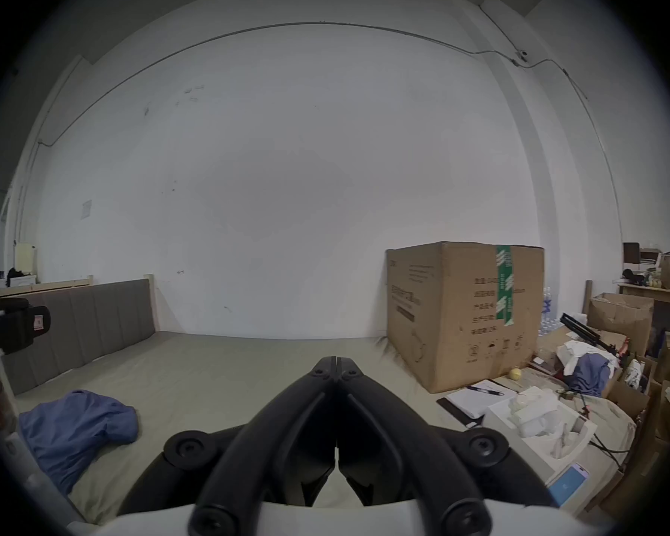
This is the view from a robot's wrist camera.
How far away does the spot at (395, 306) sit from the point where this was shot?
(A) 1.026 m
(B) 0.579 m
A
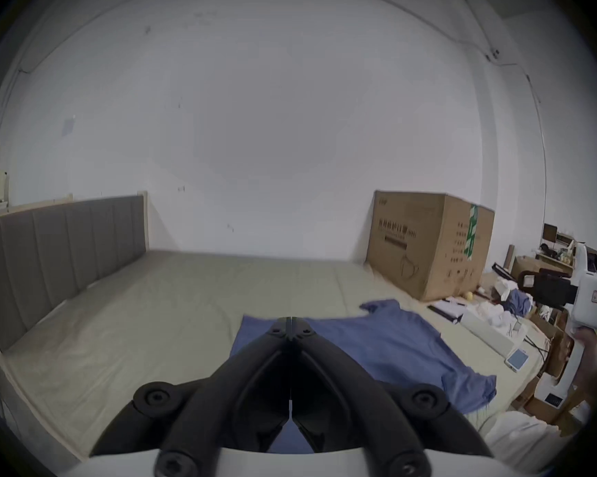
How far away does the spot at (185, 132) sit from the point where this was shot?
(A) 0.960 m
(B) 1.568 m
A
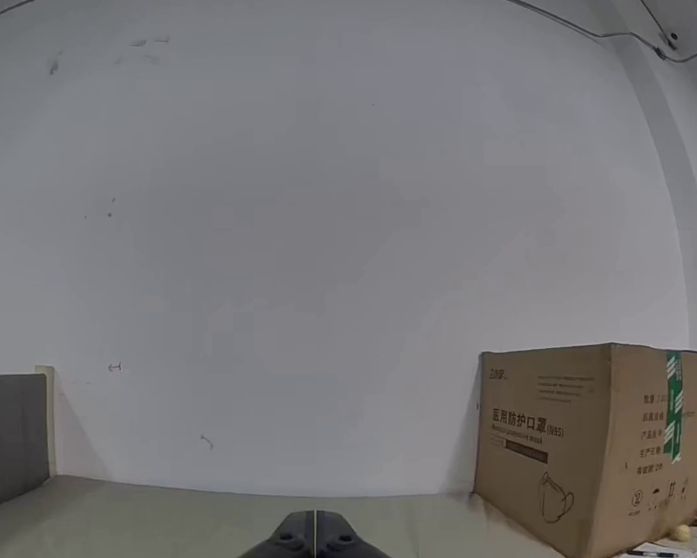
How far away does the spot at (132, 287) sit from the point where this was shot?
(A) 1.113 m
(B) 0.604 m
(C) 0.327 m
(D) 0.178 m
A
